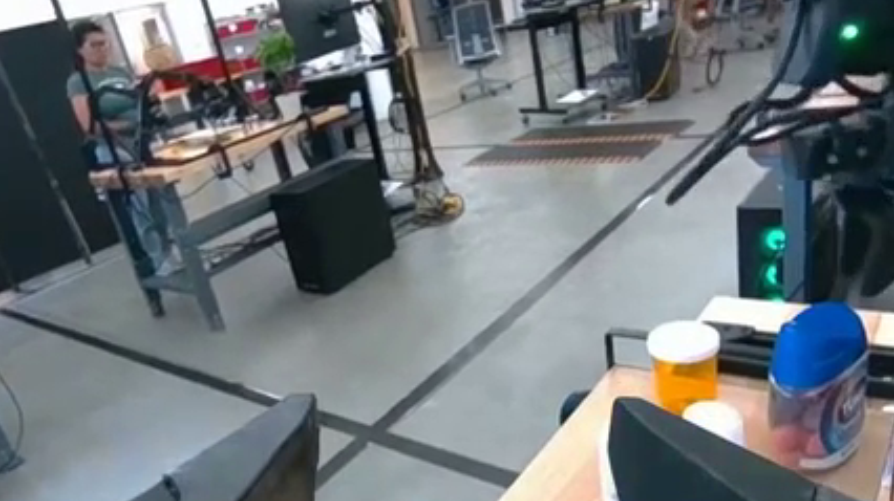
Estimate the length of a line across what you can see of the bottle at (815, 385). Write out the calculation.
True size ≈ 5.1 cm
Endpoints: (771, 383), (865, 388)
Size in pixels = √((865 − 771)² + (388 − 383)²) = 94 px
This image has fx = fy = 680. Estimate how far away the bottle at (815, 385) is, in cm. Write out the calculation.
Distance from the camera = focal length × true size / size in pixels = 680 × 5.1 / 94 = 36.9 cm
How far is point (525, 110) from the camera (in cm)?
599.2
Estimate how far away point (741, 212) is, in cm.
214.6
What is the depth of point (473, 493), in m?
1.998
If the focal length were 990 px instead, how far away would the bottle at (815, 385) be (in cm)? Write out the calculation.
Distance from the camera = focal length × true size / size in pixels = 990 × 5.1 / 94 = 53.7 cm
